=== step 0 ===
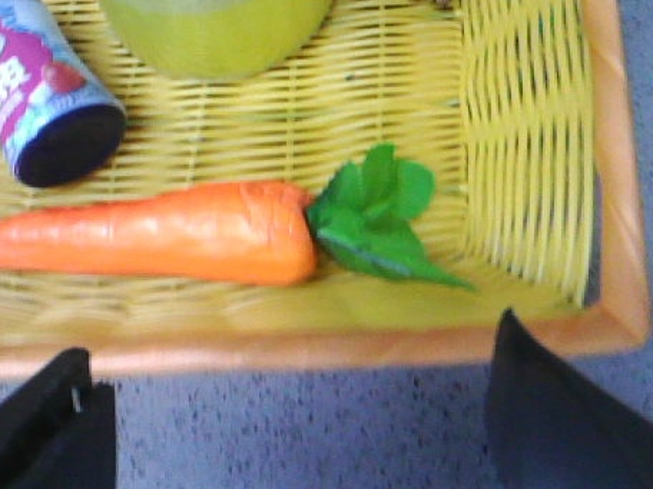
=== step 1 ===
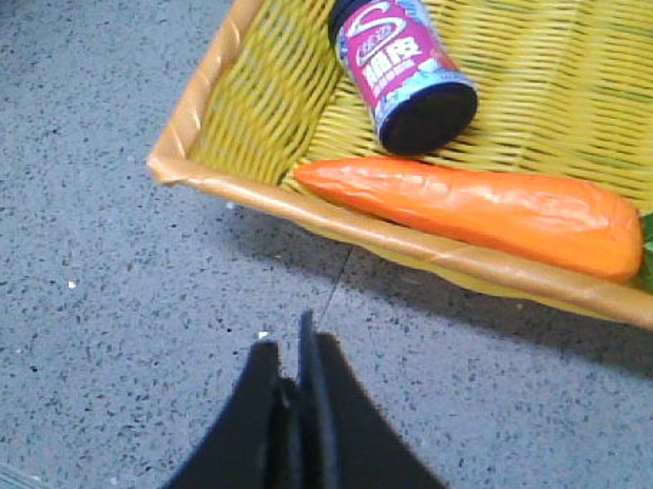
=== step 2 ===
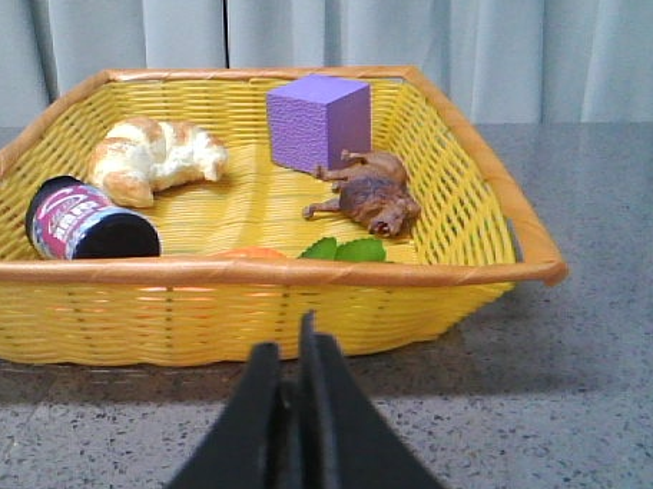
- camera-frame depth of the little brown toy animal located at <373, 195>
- About 44.1 centimetres
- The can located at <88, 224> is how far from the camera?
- About 34.0 centimetres
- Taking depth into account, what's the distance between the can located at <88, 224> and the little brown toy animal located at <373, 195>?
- About 17.9 centimetres
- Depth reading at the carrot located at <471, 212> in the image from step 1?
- About 28.8 centimetres
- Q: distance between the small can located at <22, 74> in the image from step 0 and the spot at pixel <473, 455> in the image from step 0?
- About 22.0 centimetres
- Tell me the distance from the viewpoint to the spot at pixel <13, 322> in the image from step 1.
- About 29.9 centimetres
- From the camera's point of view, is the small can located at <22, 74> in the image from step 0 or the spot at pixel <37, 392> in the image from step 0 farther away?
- The small can located at <22, 74> in the image from step 0
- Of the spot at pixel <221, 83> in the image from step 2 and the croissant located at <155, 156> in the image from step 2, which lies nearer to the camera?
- The croissant located at <155, 156> in the image from step 2
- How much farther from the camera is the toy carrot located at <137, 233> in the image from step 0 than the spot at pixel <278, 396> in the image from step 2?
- 15.5 centimetres
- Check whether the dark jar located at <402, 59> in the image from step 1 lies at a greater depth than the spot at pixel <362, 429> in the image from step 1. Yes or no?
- Yes
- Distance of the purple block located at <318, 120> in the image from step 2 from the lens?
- About 51.7 centimetres
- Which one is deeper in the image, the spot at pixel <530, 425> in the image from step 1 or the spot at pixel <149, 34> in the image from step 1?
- The spot at pixel <149, 34> in the image from step 1
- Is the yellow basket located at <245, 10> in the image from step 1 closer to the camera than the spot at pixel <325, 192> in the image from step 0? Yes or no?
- No
